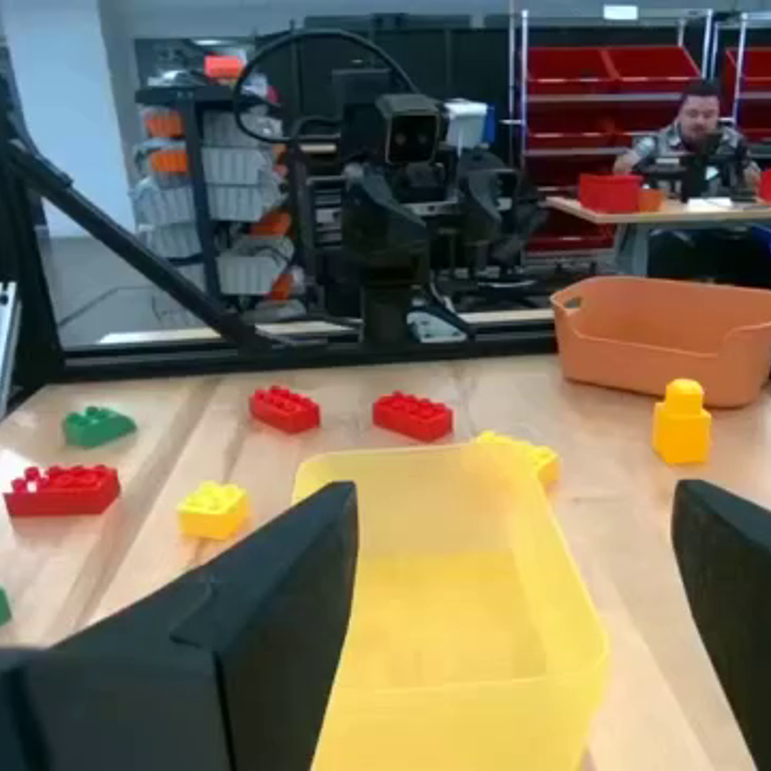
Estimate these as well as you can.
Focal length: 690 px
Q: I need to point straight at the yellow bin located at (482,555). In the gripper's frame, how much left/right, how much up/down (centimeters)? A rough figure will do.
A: 1 cm right; 18 cm down.
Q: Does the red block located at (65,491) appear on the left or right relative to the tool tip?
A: Left.
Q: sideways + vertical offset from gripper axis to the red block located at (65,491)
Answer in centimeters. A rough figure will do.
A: 26 cm left; 16 cm down.
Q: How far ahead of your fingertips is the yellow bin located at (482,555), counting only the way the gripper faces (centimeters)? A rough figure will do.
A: About 25 cm.
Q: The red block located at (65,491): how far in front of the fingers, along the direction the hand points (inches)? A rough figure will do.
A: About 12 in.
